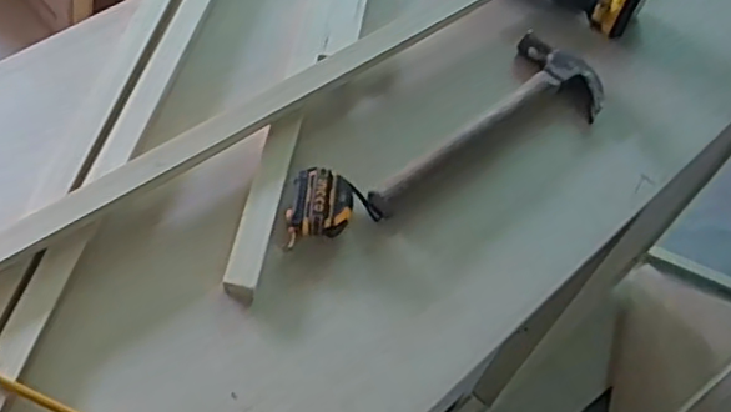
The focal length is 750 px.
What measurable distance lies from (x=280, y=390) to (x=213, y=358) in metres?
0.064

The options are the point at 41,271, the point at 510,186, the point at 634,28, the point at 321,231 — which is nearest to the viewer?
the point at 41,271

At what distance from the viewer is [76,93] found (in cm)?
78.3

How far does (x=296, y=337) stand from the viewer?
0.673 metres

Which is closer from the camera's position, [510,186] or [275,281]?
[275,281]

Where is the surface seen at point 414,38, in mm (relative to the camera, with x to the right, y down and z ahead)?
(54, -192, 864)

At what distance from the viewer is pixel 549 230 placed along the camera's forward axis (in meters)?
0.792

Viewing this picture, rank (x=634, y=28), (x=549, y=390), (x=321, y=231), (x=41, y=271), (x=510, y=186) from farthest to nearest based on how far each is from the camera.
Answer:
(x=549, y=390)
(x=634, y=28)
(x=510, y=186)
(x=321, y=231)
(x=41, y=271)

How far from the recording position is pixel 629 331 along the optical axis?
1.754 metres

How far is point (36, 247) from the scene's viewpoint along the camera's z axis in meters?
0.659

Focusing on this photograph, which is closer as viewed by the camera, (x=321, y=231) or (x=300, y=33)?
(x=321, y=231)

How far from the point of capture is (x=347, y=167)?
776mm

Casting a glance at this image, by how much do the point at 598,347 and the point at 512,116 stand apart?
1.006 meters

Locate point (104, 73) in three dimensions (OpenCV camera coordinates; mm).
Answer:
(-290, -147, 794)

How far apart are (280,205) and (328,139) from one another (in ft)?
0.350

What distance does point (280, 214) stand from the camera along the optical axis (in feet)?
2.396

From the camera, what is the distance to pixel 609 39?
37.54 inches

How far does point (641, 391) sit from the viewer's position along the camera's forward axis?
171.4cm

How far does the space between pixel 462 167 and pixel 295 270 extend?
213 millimetres

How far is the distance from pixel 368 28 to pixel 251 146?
0.235 meters

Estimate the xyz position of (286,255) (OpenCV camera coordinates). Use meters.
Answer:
(-0.077, 0.047, 0.706)

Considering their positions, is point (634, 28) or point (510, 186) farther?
point (634, 28)

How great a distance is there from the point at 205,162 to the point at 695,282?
147.6cm
